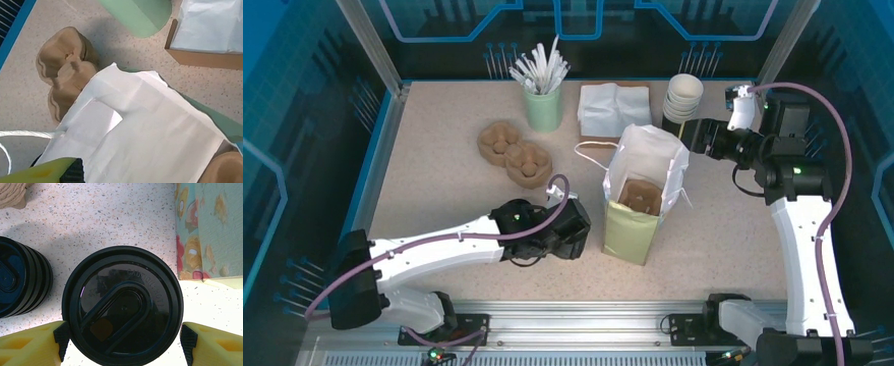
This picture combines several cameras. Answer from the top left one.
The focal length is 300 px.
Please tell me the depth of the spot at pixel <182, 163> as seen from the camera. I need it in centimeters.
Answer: 34.0 cm
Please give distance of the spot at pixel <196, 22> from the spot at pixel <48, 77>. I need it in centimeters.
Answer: 28.3 cm
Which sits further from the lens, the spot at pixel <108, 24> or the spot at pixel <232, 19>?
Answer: the spot at pixel <108, 24>
